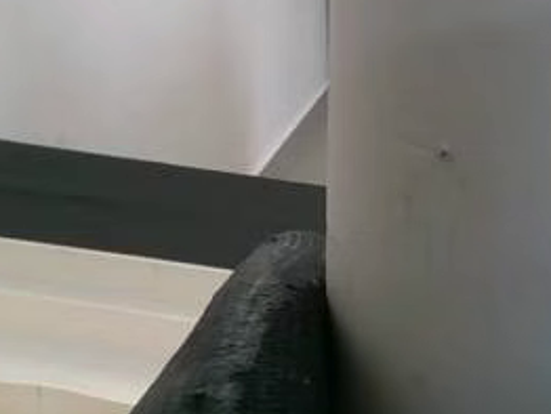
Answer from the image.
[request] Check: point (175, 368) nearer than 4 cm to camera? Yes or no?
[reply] no
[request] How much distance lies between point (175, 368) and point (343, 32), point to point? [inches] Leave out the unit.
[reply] 1.2
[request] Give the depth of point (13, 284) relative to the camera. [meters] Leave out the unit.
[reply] 0.534
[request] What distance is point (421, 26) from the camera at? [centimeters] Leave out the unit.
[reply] 6.0
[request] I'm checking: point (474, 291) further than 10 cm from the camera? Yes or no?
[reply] no
